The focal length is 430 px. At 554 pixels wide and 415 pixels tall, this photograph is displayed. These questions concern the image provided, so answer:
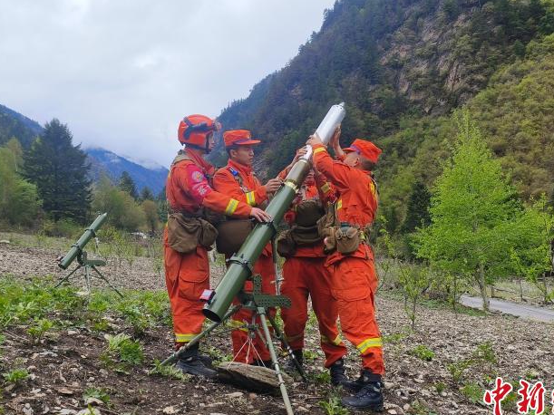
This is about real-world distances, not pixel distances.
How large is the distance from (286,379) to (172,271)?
1780mm

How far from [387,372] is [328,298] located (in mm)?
1618

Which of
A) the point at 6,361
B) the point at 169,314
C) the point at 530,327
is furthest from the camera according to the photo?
the point at 530,327

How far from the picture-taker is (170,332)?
6396 mm

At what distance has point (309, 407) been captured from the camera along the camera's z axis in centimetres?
402

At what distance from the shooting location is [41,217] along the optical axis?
5231 centimetres

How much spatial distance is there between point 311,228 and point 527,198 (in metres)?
48.0

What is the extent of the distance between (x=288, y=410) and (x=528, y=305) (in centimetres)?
2498

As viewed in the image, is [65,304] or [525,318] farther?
[525,318]

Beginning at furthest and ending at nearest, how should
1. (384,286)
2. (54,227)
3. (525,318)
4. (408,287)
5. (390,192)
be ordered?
(390,192)
(54,227)
(384,286)
(525,318)
(408,287)

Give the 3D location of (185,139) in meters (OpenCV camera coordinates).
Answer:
(-1.09, -0.80, 5.12)

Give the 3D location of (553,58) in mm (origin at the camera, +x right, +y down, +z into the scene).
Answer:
(41125, -22176, 63356)

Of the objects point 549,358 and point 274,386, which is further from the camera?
point 549,358

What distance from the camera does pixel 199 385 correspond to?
4.25 m

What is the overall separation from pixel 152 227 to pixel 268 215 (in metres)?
77.4

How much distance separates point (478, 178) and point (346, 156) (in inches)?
636

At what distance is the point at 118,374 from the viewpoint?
4148 mm

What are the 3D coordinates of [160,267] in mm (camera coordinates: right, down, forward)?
(-5784, 3007, 21517)

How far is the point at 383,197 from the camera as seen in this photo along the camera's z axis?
62847mm

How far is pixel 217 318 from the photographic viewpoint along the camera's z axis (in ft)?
12.4

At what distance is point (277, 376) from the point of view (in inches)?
154

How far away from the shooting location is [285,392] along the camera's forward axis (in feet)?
11.5

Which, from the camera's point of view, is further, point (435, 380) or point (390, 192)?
point (390, 192)
